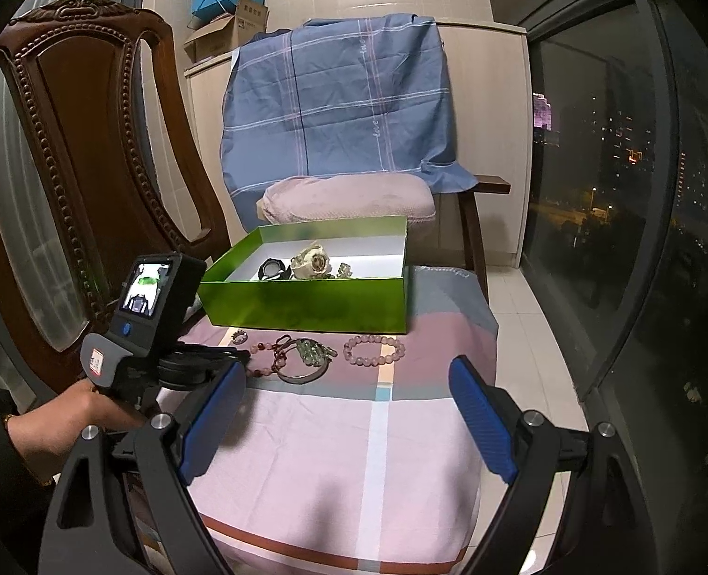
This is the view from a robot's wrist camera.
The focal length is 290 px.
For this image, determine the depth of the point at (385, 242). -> Roughly 0.474 m
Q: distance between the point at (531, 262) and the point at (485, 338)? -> Roughly 1.011 m
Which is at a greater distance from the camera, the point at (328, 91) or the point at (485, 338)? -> The point at (328, 91)
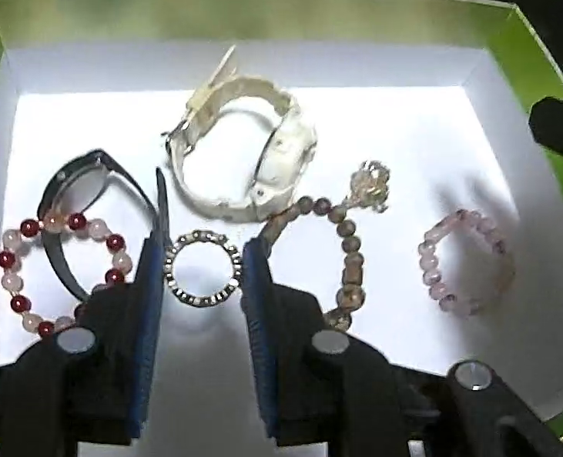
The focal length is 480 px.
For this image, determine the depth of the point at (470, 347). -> Roughly 0.211 m
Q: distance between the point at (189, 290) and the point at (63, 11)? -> Roughly 0.128 m
